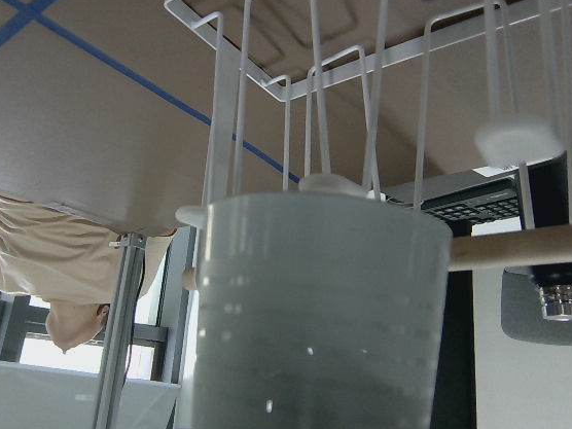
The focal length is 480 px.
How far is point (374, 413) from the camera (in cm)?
10.7
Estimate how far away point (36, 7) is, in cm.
32.2
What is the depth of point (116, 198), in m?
0.671
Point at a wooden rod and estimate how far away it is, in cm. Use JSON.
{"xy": [557, 243], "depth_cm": 17.1}
